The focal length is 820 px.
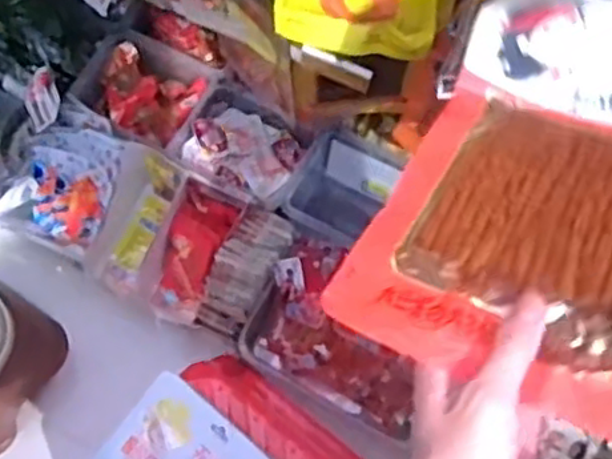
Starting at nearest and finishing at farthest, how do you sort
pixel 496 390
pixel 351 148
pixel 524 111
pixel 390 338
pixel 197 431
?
1. pixel 496 390
2. pixel 390 338
3. pixel 524 111
4. pixel 197 431
5. pixel 351 148

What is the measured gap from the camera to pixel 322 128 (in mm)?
1309

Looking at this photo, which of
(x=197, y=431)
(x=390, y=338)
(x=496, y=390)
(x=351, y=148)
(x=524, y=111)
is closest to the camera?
(x=496, y=390)

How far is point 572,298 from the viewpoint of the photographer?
417mm

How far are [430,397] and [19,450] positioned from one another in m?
1.213

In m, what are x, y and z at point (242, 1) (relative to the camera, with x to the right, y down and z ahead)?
(-0.078, -0.279, 0.980)

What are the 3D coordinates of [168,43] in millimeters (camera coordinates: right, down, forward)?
(-238, -321, 1378)

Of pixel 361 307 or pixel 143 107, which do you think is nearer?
pixel 361 307

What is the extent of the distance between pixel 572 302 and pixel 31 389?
123.1 centimetres

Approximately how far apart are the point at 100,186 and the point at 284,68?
0.424m

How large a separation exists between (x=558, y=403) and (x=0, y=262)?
1.383m

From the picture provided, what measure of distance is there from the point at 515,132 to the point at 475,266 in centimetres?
10.7

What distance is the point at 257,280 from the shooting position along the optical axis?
1259 mm

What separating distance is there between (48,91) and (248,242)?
1.306 feet

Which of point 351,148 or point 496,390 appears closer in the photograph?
point 496,390

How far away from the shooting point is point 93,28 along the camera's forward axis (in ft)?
4.503

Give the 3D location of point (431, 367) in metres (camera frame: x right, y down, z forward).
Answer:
(0.062, 0.068, 0.420)

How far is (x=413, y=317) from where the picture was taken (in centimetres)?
43.3

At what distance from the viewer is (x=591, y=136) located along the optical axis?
49.8 centimetres

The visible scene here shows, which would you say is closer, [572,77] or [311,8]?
[572,77]

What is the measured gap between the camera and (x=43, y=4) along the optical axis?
1.344 m

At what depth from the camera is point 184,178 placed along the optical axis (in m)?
1.288

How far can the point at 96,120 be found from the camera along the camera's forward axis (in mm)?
1299
